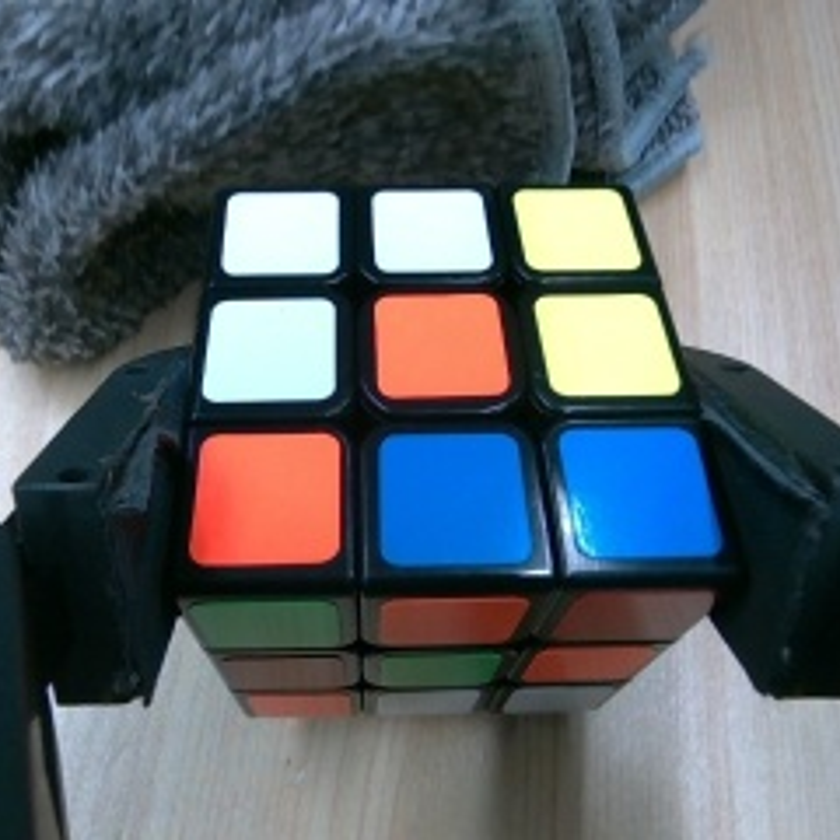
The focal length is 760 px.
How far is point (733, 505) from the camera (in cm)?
7.9
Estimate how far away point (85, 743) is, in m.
0.13
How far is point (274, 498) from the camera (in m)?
0.08
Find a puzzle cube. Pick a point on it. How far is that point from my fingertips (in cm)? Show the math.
Where the fingertips would meet: at (445, 434), depth ≈ 11.2 cm
Puzzle cube: at (442, 442), depth ≈ 8.0 cm
Ahead = object depth - fingertip depth = 8.0 - 11.2 = -3.2 cm
Right of the fingertips ≈ -0.3 cm
Down from the fingertips ≈ 0.0 cm
Total distance = √(ahead² + right² + down²) = √((-3.2)² + (-0.3)² + 0.0²) = 3.2 cm
